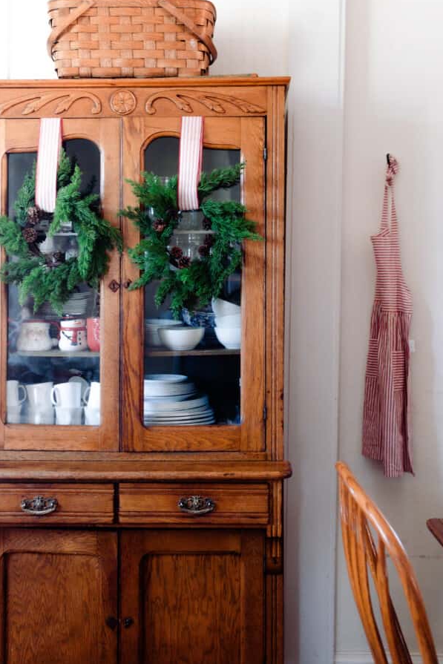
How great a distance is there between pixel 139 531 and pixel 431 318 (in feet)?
3.94

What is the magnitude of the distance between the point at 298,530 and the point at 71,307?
1081mm

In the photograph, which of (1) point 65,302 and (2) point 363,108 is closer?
(1) point 65,302

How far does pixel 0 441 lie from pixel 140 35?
1223 mm

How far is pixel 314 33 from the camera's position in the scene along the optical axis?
198 centimetres

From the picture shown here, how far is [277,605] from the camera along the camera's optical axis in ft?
5.50

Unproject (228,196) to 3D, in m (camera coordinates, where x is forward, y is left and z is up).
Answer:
(1.67, -0.02, 0.38)

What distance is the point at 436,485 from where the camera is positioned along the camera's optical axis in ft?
6.90

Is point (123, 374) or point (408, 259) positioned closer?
point (123, 374)

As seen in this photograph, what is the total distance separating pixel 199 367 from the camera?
1728mm

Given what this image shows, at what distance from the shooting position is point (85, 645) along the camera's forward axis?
1694 millimetres

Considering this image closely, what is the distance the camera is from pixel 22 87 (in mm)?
1643

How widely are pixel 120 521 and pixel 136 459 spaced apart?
169 mm

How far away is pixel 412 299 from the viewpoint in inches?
81.6

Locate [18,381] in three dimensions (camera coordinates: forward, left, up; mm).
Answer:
(1721, 585, -143)

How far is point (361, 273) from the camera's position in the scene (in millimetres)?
2077

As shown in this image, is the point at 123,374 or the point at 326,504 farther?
the point at 326,504

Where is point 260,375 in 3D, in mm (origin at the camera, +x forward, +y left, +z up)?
(1672, -108, -122)

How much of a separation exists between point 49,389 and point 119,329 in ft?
0.92

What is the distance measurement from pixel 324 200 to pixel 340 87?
38 centimetres

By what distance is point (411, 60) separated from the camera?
2028mm
